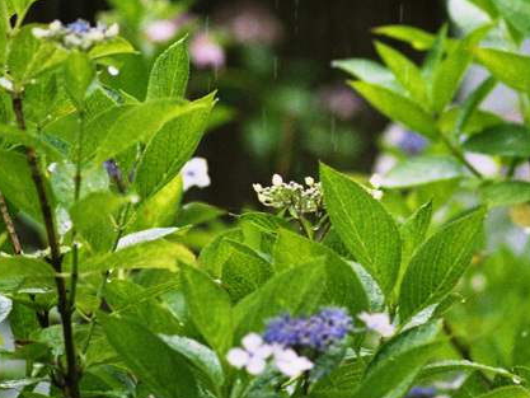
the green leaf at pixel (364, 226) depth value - 1.2 meters
